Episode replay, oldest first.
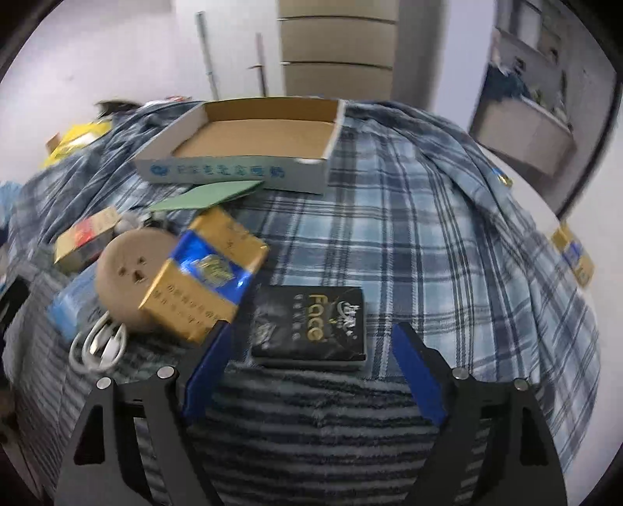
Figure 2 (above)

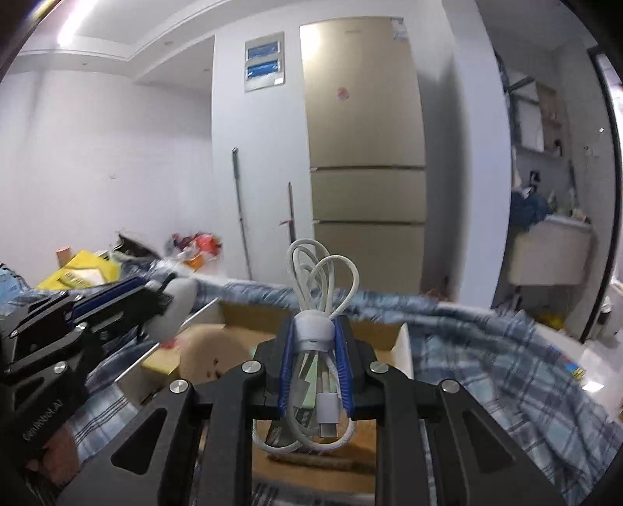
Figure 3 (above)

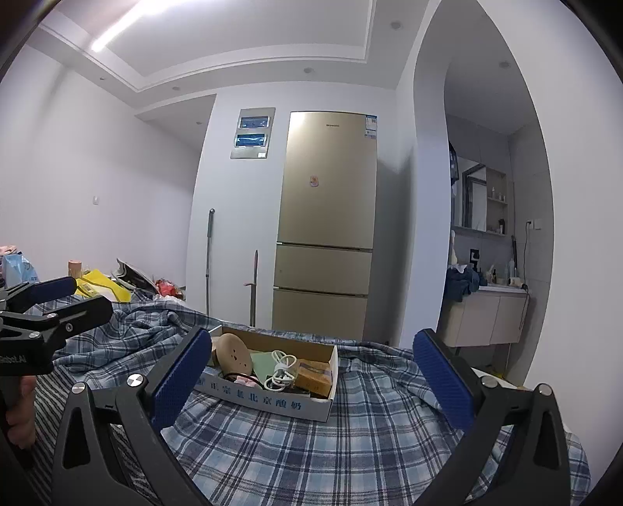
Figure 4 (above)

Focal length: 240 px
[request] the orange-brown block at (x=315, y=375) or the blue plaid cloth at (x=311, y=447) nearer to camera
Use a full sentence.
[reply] Of the orange-brown block at (x=315, y=375) and the blue plaid cloth at (x=311, y=447), nearest the camera position is the blue plaid cloth.
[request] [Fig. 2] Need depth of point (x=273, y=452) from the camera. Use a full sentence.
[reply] From where the picture was taken, point (x=273, y=452) is about 7.7 cm away.
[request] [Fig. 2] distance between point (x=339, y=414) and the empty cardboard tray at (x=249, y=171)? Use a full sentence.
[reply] The segment joining point (x=339, y=414) and the empty cardboard tray at (x=249, y=171) has a length of 20.6 cm.
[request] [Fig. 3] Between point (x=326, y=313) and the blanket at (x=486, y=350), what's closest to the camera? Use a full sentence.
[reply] When point (x=326, y=313) and the blanket at (x=486, y=350) are compared by distance to the camera, the closer is point (x=326, y=313).
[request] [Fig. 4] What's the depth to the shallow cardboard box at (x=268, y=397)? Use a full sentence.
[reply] The shallow cardboard box at (x=268, y=397) sits 26.1 cm from the camera.
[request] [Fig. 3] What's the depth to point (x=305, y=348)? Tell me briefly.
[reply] The camera sees point (x=305, y=348) at a depth of 10.3 cm.
